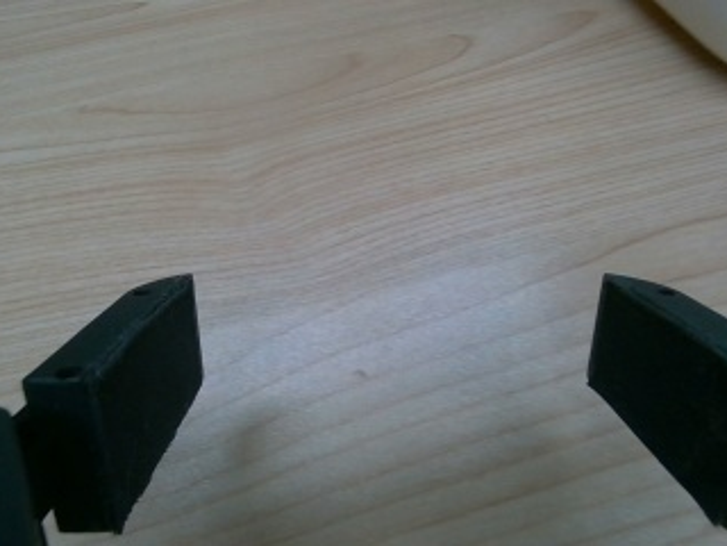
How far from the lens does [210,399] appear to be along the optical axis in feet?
0.382

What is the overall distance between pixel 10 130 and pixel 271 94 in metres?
0.089

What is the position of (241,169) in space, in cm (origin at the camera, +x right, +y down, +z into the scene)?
(-3.8, -3.2, 15.2)

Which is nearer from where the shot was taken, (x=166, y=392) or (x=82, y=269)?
(x=166, y=392)

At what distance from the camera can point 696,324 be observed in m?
0.073

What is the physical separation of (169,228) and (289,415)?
0.066 metres

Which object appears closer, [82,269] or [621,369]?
[621,369]

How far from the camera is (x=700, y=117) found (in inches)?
6.36

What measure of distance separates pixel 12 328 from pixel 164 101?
8.8 centimetres

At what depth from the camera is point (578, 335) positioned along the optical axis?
0.124 meters

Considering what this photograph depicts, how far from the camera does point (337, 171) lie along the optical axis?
151 millimetres

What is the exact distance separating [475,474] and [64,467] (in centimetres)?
8.0

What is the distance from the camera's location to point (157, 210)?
14.4 centimetres

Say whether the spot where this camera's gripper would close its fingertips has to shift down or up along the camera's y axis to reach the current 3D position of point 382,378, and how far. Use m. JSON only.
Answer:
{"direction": "down", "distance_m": 0.018}

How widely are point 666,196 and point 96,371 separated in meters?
0.152

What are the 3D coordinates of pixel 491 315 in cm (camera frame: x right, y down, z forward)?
(3.3, 1.1, 12.7)

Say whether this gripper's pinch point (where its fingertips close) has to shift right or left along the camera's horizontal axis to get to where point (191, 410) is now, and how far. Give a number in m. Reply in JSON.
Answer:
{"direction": "left", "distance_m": 0.046}

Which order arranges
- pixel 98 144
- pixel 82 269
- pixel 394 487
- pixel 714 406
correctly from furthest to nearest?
pixel 98 144 > pixel 82 269 > pixel 394 487 > pixel 714 406

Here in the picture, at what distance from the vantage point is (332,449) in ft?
0.363

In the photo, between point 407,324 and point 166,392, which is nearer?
point 166,392

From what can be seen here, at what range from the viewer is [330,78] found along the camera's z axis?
0.173m

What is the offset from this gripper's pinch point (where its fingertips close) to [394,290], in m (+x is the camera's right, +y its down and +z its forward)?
(0.002, -0.003, 0.017)

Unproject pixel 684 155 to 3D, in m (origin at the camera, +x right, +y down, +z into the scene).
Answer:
(0.098, -0.036, 0.153)

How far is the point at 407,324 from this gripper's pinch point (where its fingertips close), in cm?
1.4

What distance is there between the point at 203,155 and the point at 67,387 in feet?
0.355

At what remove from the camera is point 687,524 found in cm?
10.3

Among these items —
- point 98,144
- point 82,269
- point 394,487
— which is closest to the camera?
point 394,487
